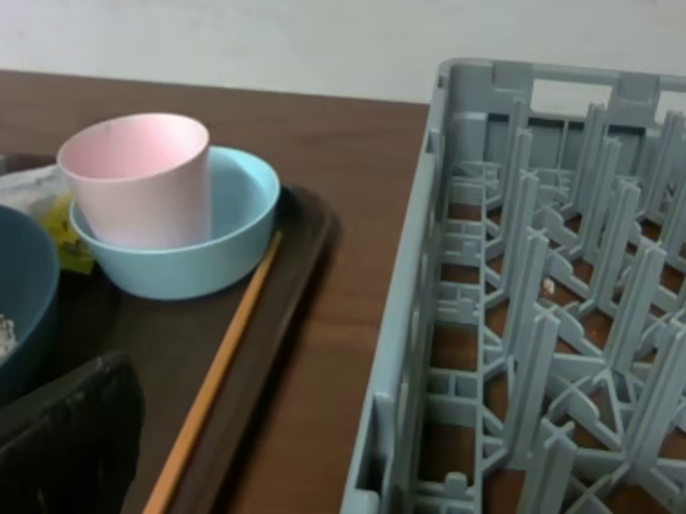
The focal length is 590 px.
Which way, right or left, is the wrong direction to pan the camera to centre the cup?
right
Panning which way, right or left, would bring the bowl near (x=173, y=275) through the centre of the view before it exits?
left
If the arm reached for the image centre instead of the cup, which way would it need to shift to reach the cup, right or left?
left
